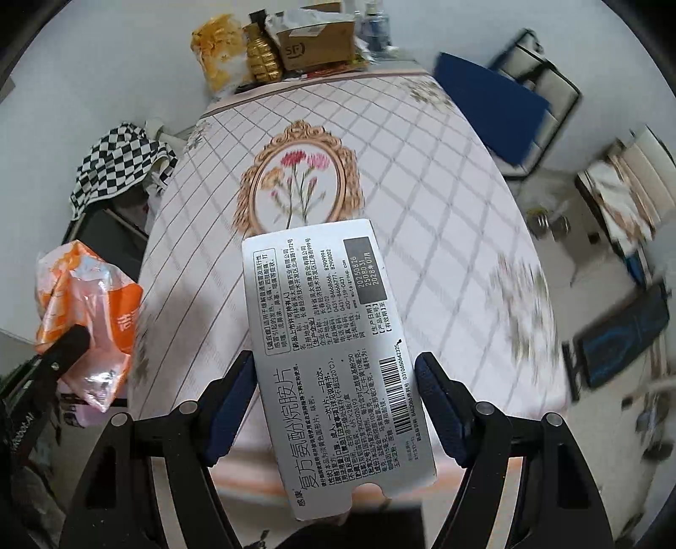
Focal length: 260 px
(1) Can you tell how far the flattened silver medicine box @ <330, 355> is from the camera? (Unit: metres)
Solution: 0.102 m
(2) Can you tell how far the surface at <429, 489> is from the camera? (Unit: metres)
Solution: 0.218 m
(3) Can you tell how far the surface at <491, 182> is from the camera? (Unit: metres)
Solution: 0.342 m
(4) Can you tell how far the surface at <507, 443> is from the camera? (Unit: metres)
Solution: 0.052 m
